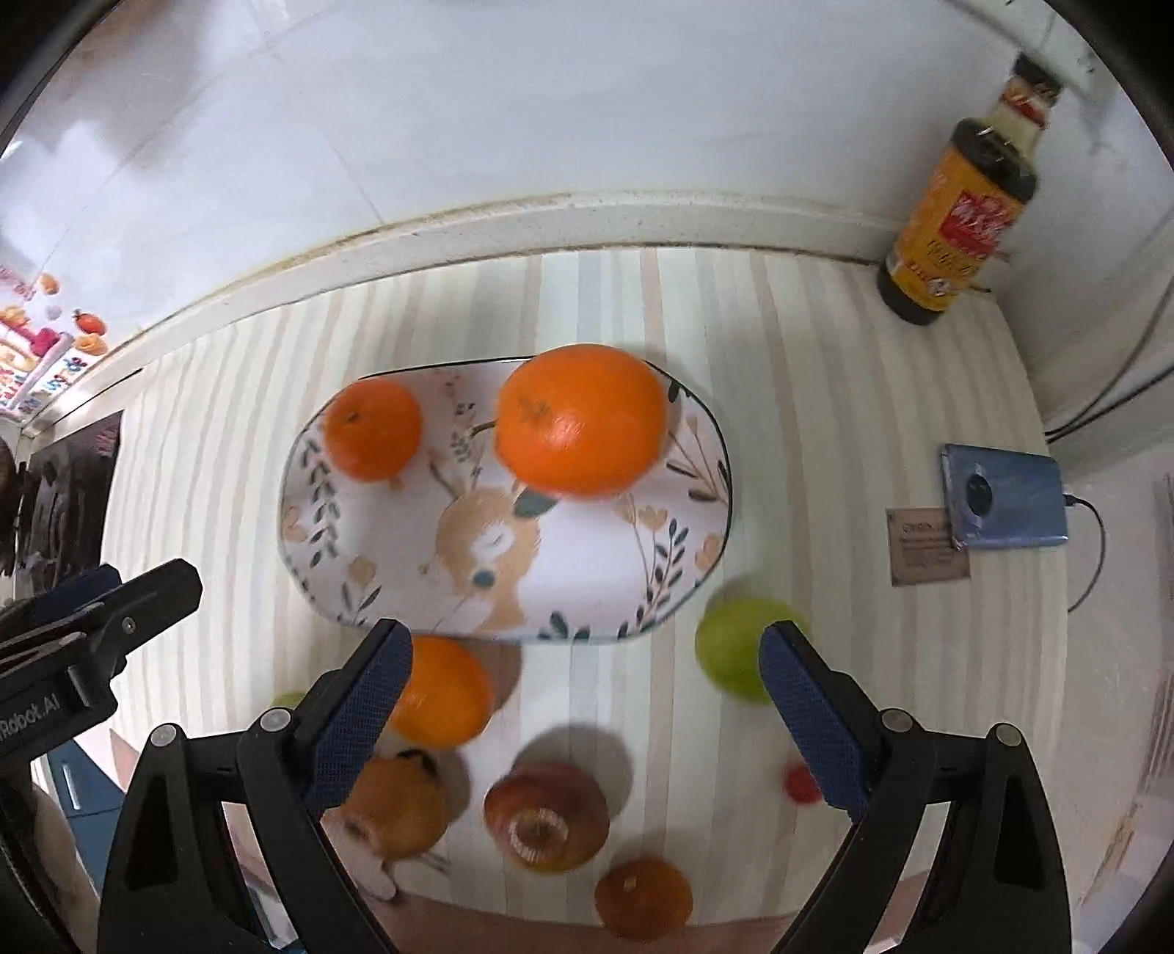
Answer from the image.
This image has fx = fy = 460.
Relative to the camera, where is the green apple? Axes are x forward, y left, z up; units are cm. (19.7, -7.2, -6.9)
